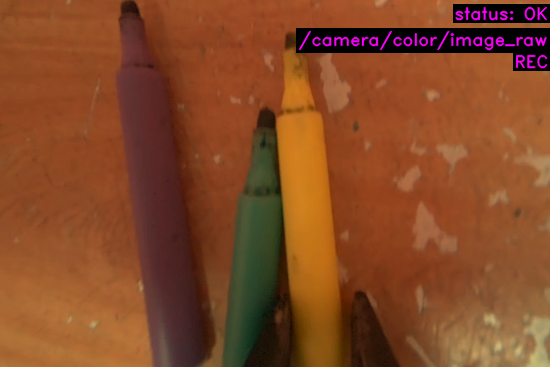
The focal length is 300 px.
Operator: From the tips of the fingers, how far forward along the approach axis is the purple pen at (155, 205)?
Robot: Roughly 17 mm ahead of the tips.
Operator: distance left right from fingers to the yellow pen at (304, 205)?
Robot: Best guess: 2 mm left.
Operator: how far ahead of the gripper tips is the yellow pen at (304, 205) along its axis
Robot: I'd say 8 mm.
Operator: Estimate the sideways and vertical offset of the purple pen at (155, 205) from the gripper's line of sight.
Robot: Go 51 mm left and 26 mm up.
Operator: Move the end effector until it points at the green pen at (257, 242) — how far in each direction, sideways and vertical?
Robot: Translate 17 mm left and 21 mm up.
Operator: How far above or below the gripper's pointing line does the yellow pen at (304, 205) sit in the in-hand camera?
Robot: Approximately 33 mm up.
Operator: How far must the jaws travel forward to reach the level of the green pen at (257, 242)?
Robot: The green pen at (257, 242) is 7 mm ahead.
